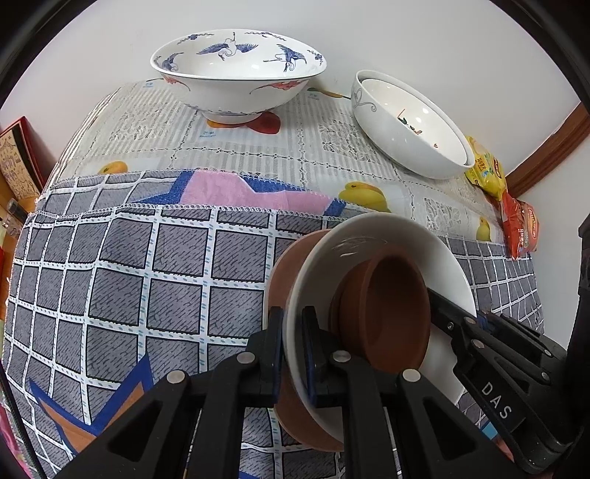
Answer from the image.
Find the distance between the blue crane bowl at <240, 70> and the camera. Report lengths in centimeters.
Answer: 21.6
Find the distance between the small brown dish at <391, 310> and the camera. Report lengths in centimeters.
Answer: 12.4
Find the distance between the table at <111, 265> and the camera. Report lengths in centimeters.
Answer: 11.8
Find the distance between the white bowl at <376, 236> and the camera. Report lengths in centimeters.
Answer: 12.1
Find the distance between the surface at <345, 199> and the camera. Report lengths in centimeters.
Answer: 19.4
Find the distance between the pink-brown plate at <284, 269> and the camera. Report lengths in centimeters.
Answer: 12.6
